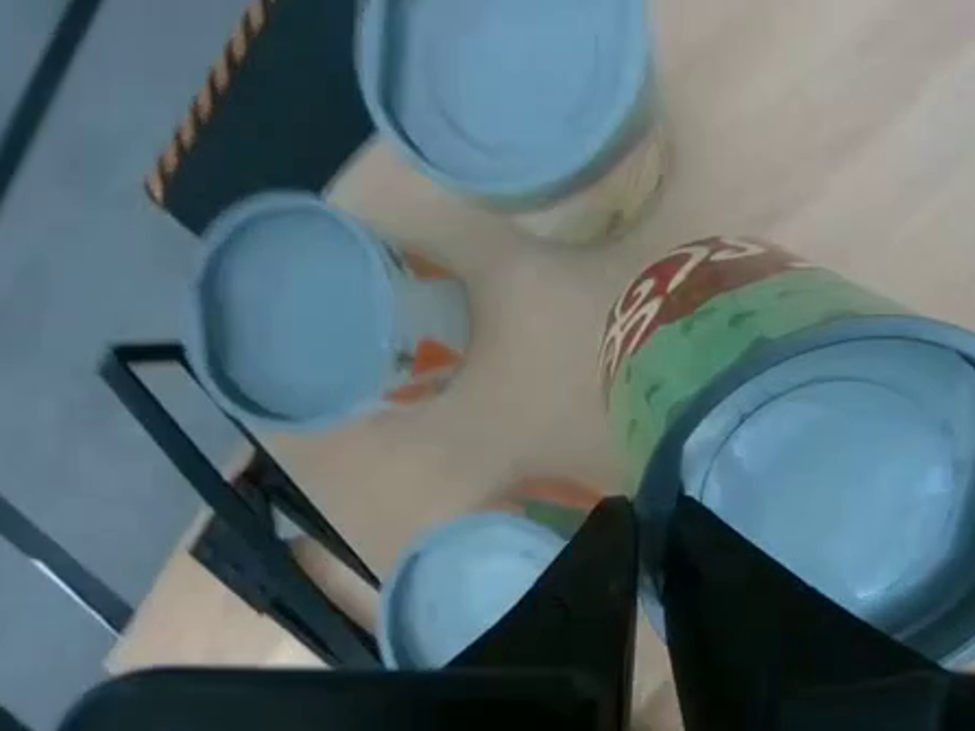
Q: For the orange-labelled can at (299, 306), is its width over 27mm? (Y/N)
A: Y.
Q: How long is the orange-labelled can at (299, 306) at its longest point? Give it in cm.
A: 8.2cm.
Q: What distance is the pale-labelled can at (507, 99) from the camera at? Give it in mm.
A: 159mm.
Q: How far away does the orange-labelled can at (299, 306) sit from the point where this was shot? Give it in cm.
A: 20.3cm.
